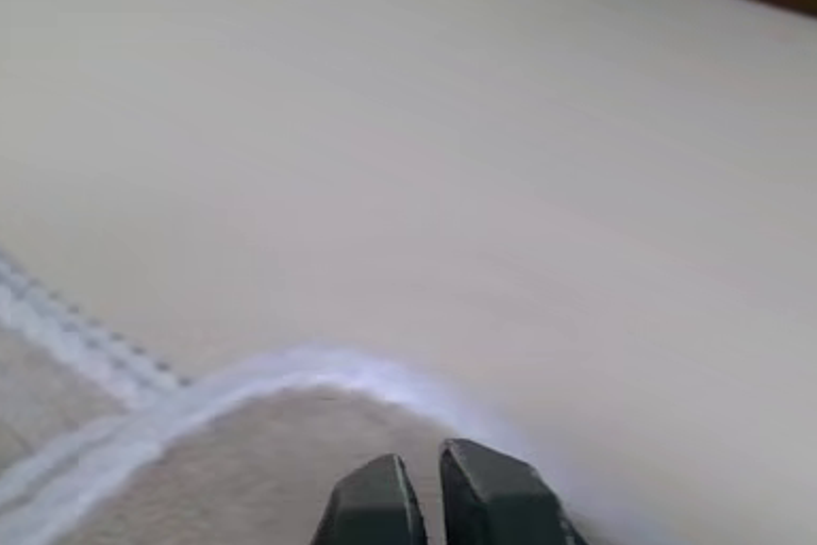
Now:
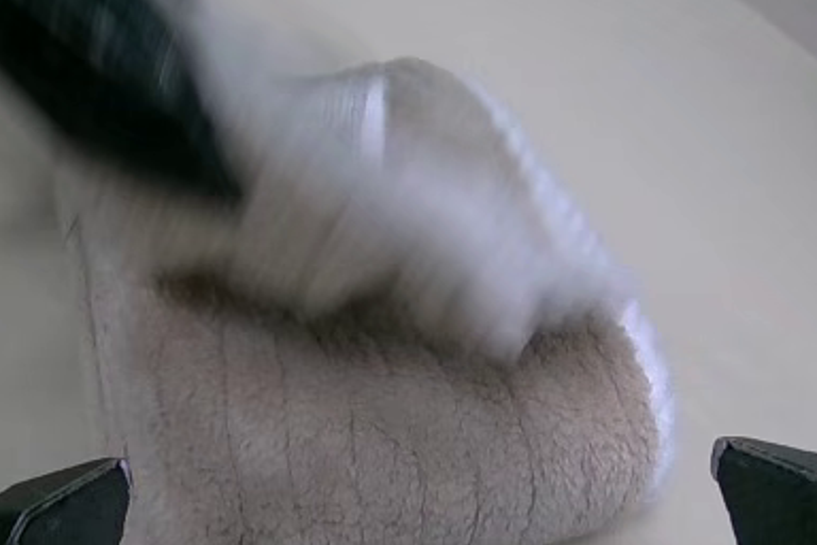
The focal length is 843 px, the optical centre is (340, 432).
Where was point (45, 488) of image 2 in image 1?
on the gripper
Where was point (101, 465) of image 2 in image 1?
on the gripper
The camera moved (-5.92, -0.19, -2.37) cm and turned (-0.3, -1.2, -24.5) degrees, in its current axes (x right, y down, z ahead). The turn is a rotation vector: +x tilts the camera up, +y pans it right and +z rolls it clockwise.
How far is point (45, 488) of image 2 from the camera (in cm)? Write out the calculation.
Same point in image 1: it moves with the camera, so can't triangulate
Depth by eye: about 8.6 cm
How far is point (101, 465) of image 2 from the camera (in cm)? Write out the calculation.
Same point in image 1: it moves with the camera, so can't triangulate
Depth by eye: about 9.8 cm
